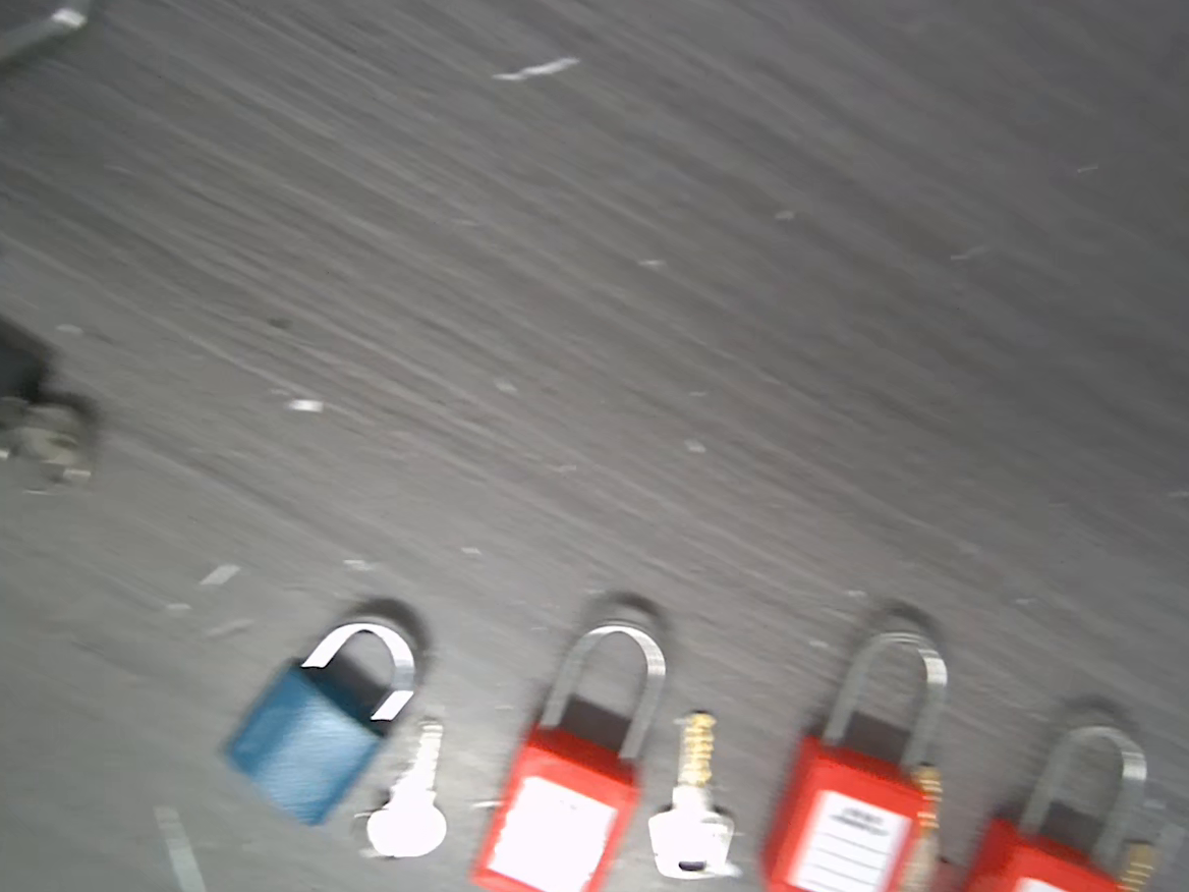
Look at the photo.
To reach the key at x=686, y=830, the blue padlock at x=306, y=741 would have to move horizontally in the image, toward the right.
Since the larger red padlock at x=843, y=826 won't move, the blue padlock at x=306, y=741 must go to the right in the image to meet it.
